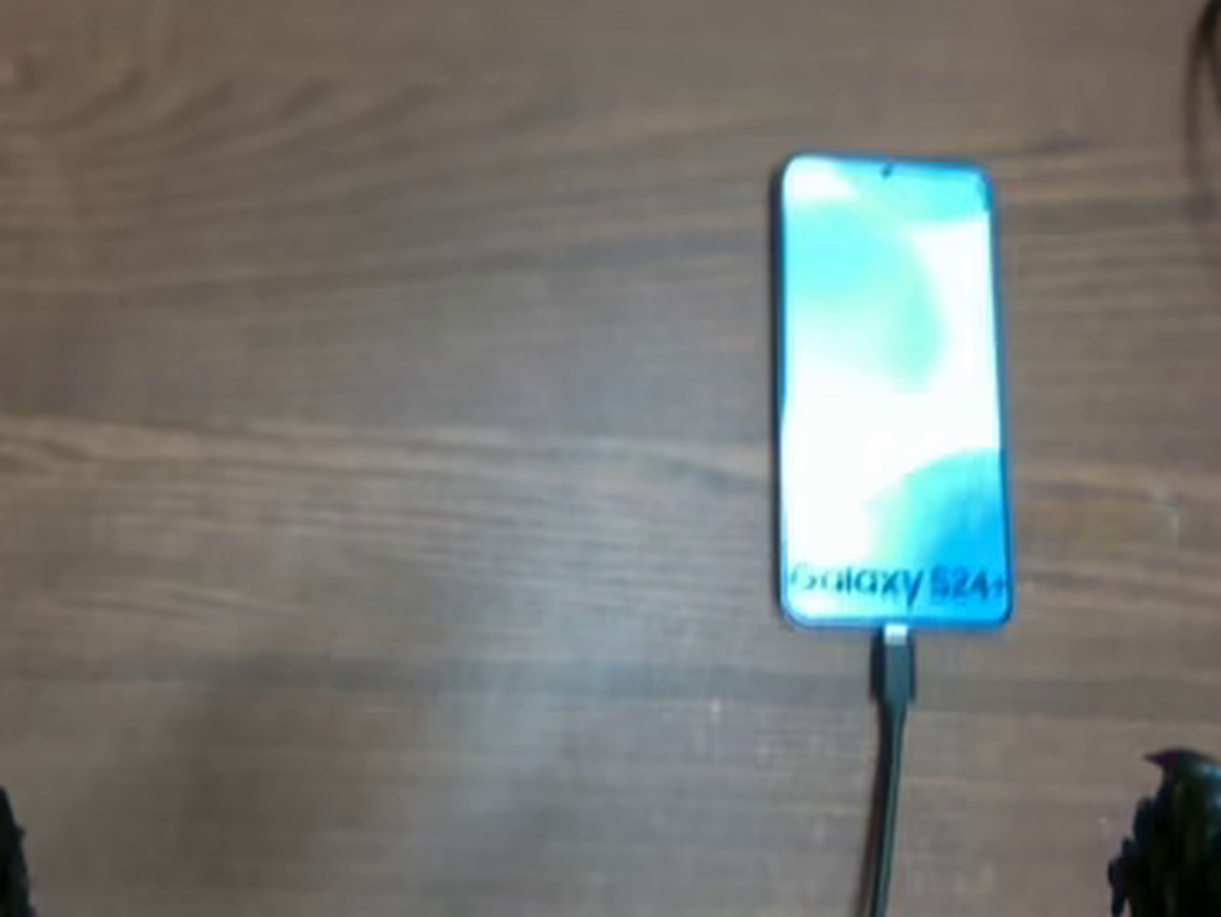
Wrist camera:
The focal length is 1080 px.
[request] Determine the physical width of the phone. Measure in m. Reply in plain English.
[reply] 0.075 m wide.
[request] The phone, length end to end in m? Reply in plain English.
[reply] Estimated 0.156 m.
